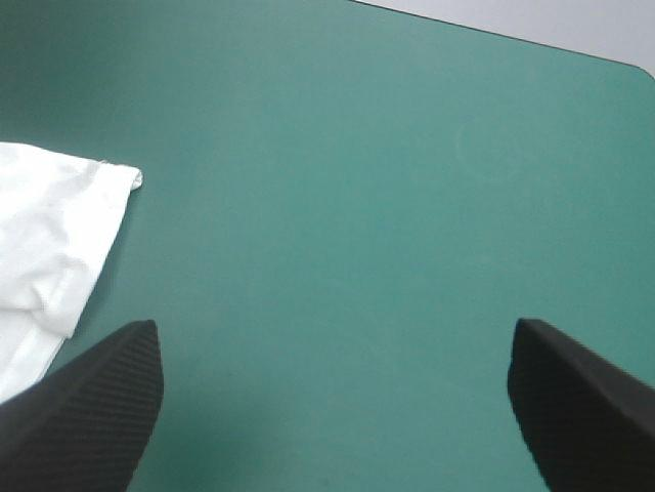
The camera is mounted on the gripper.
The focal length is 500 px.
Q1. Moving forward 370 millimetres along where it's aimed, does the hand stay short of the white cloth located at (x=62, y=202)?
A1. no

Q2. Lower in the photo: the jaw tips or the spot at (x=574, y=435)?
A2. In the photo, the spot at (x=574, y=435) appears lower than the jaw tips.

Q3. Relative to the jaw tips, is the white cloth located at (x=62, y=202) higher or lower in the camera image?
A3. The white cloth located at (x=62, y=202) is higher in the camera image.

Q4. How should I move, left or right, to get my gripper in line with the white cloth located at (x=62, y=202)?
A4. I'd say left.

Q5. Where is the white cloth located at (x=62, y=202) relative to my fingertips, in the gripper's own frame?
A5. It's 169 millimetres left, 29 millimetres down and 202 millimetres forward.

